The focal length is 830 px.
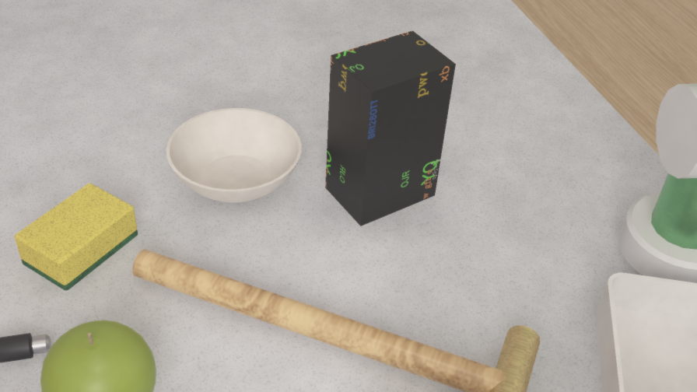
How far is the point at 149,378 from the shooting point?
0.59 meters

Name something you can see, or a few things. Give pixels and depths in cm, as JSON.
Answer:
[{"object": "sponge", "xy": [76, 236], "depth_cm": 70.1}, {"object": "plug", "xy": [22, 346], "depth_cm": 63.6}, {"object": "box", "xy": [387, 124], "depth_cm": 71.2}, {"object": "bowl", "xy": [233, 153], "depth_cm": 84.1}]

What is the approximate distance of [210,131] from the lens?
83.5cm

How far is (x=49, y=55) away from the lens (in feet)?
3.18

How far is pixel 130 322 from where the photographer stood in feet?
2.23

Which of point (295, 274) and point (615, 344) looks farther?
point (295, 274)

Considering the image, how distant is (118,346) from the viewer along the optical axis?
22.64 inches

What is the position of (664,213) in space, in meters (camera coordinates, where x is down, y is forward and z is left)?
(0.015, 0.725, -0.276)

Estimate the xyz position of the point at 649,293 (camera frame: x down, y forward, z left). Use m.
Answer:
(0.082, 0.700, -0.254)

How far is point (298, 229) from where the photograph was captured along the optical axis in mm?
771

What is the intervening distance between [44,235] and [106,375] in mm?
188

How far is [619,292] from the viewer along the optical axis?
70.4 centimetres

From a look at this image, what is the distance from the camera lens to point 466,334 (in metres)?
0.69

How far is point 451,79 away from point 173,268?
28.8 cm

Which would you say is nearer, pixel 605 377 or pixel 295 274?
pixel 605 377

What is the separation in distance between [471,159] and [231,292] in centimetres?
31.1

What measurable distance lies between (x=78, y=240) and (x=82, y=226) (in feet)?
0.06

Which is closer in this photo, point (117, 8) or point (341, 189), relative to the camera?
point (341, 189)
